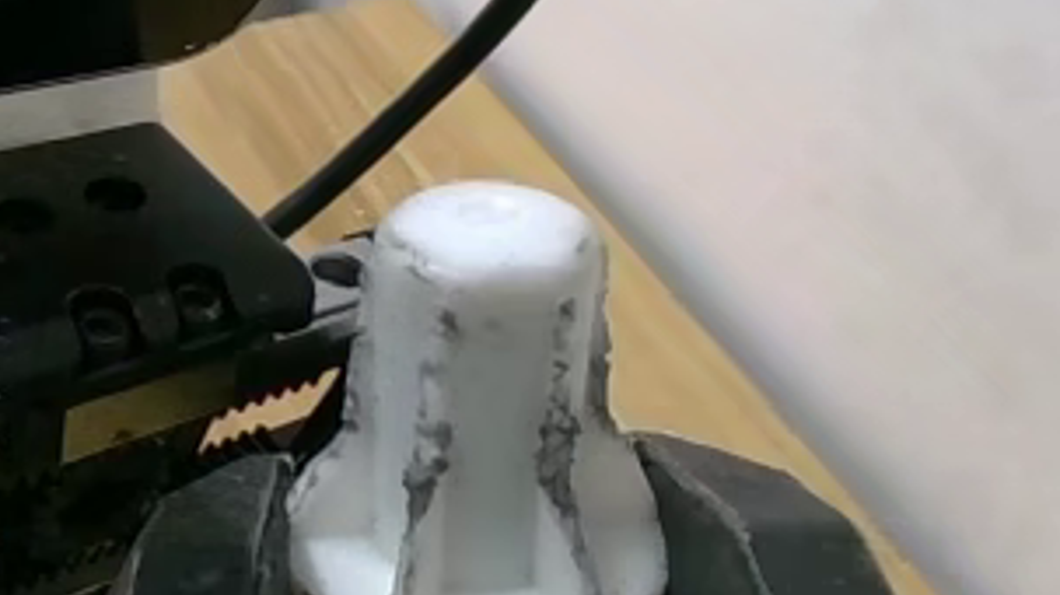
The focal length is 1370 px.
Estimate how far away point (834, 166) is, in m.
0.38
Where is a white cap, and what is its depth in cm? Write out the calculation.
Location: (474, 516)
Opposite edges: (292, 530), (659, 530)
Apparent size = 659 - 292 = 367 px
Actual size ~ 2.3 cm
Depth = focal length * actual size / apparent size = 1370 * 2.3 / 367 = 8.6 cm
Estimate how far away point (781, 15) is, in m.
0.39
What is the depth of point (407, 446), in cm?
8.3
